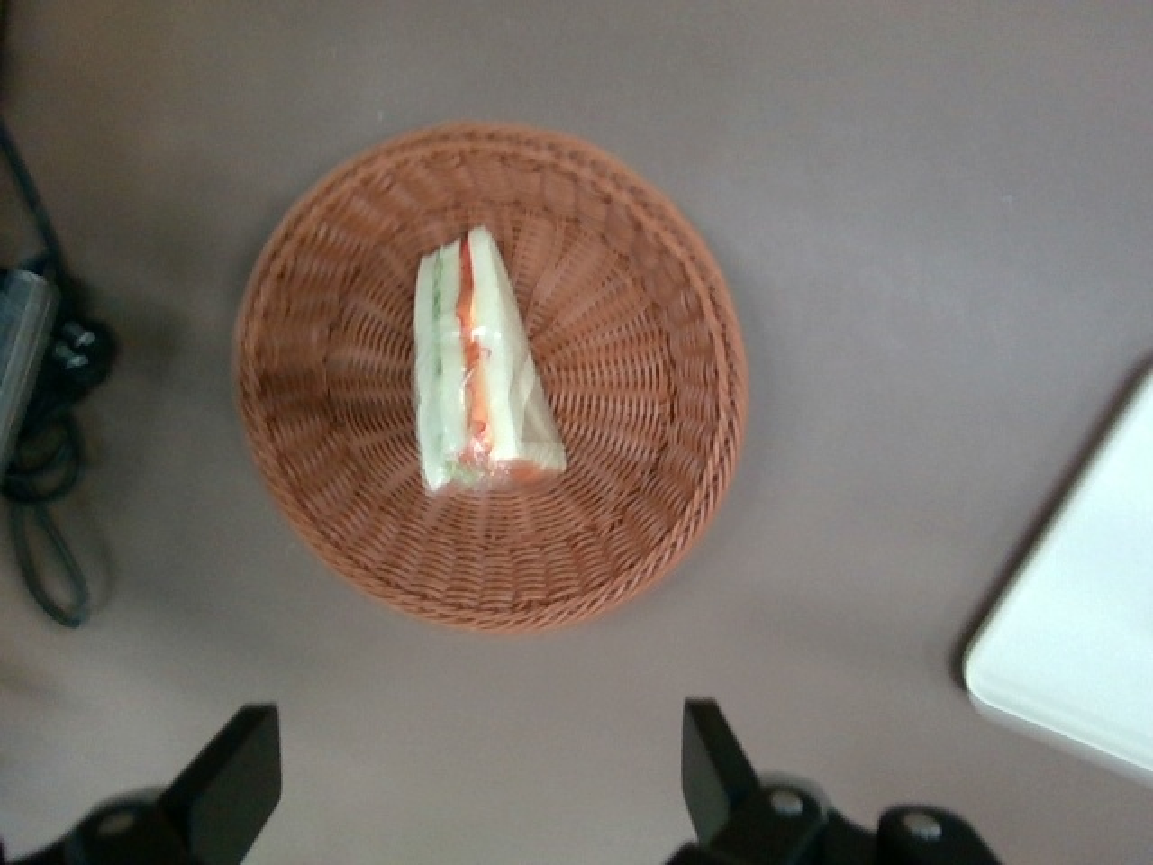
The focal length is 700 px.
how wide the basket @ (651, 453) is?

28.5 cm.

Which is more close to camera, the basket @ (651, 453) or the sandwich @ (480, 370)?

The sandwich.

